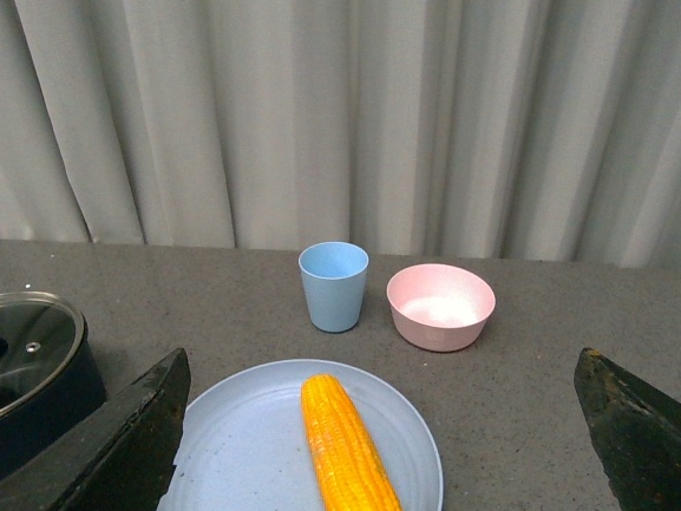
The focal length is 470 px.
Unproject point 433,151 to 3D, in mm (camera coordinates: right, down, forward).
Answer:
(128, -142, 645)

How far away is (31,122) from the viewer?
0.629m

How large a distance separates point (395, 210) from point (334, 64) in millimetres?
217

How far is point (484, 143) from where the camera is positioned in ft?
2.053

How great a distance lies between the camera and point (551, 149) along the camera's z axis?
626mm

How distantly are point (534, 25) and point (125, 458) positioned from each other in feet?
2.002

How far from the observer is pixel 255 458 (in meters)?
0.394

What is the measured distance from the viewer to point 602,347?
0.520 metres

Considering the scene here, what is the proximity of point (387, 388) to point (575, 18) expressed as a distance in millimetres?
481

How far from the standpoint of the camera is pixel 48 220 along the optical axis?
2.354 ft

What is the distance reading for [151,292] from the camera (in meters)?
0.619

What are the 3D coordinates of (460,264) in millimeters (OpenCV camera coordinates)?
(173, 14, 679)

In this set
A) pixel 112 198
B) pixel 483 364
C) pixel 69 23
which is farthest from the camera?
pixel 112 198

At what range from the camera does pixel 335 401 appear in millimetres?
390

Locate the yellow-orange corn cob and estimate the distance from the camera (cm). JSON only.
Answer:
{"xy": [348, 454], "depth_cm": 34.4}

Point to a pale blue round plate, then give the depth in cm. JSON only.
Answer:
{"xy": [241, 450], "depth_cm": 40.1}

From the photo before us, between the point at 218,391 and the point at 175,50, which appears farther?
the point at 175,50

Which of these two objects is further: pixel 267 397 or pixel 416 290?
pixel 416 290

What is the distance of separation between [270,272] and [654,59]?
21.73 inches
